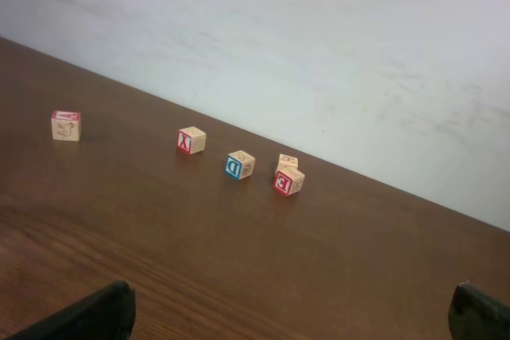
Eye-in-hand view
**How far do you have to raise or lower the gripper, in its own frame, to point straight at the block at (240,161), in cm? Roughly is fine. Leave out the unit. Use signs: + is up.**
-10

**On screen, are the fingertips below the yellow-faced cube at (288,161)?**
yes

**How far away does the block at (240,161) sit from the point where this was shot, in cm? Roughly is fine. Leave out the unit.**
47

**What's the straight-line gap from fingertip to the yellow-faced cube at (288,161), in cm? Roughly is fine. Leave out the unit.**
42

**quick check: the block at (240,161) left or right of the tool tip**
left

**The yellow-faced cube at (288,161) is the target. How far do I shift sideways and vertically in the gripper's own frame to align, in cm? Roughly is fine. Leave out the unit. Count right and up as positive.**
-1, -11

